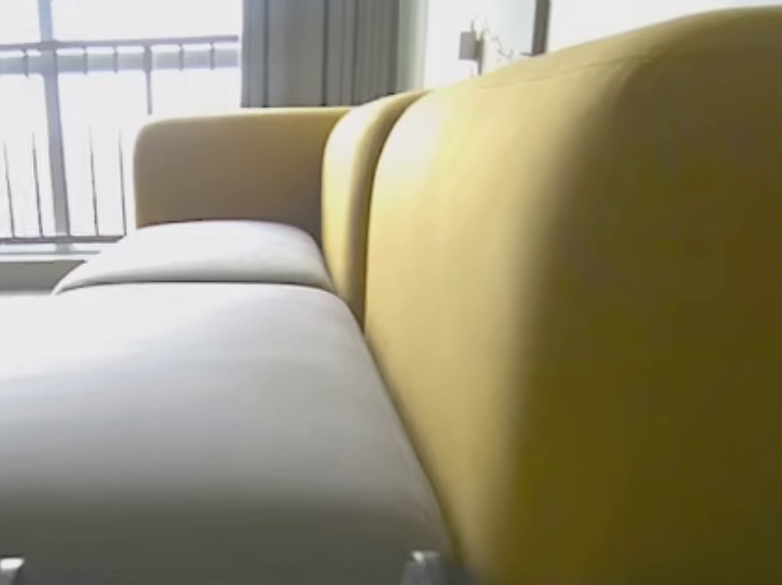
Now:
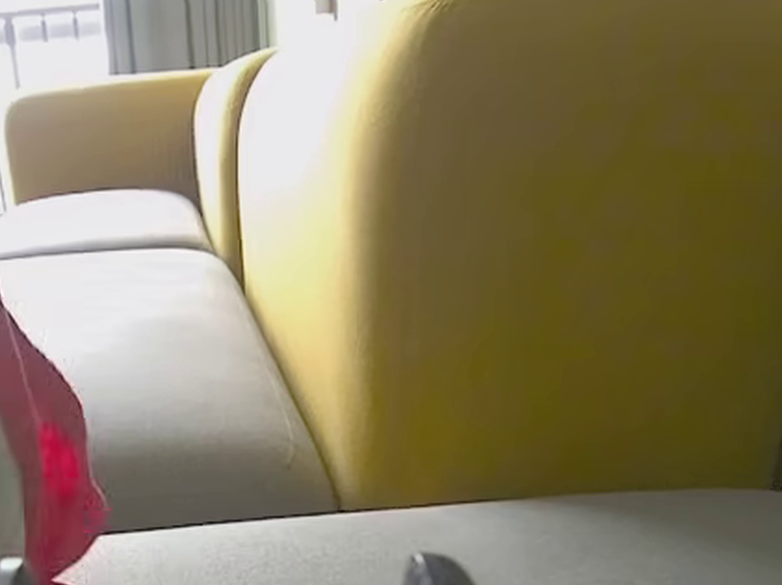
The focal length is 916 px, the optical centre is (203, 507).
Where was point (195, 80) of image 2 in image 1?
[329, 117]
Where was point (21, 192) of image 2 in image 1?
[143, 216]
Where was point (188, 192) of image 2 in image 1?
[312, 229]
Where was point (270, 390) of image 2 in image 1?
[397, 449]
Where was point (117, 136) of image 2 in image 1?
[245, 167]
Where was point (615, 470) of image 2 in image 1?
[781, 576]
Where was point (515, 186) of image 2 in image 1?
[701, 261]
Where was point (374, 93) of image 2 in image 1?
[551, 151]
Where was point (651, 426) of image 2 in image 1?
out of view
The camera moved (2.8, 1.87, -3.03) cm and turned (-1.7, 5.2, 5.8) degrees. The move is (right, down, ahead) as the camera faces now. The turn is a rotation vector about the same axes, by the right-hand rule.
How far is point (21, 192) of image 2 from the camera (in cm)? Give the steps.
In image 1: (143, 216)
Lens distortion: small
With the camera's turn undone = (143, 216) rotated by (1.7, -5.2, -5.8) degrees = (27, 194)
Parallax in x = 27 - 21 = 6 px, too small to triangulate
Depth by eye ~ 288.7 cm
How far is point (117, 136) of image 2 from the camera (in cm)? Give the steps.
In image 1: (245, 167)
Lens distortion: small
With the camera's turn undone = (245, 167) rotated by (1.7, -5.2, -5.8) degrees = (126, 137)
Parallax in x = 126 - 117 = 9 px, too small to triangulate
Depth by eye ~ 279.7 cm
